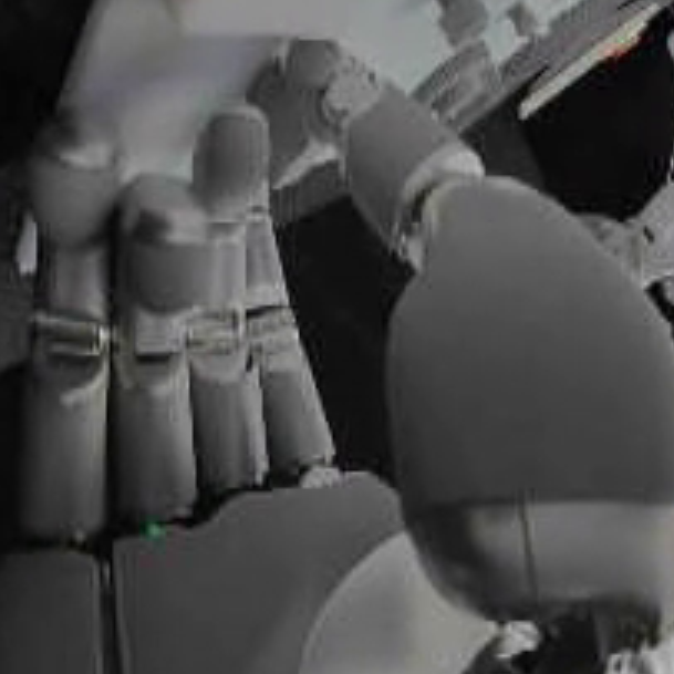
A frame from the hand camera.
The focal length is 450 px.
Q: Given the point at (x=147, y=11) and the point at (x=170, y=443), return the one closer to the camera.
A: point at (x=147, y=11)
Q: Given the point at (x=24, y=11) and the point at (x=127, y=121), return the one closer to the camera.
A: point at (x=24, y=11)
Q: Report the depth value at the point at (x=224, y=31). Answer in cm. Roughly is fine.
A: 7
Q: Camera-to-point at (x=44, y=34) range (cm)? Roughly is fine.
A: 6
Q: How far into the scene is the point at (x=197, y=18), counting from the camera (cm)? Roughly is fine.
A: 6
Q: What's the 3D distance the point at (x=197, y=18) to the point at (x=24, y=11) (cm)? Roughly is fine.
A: 3
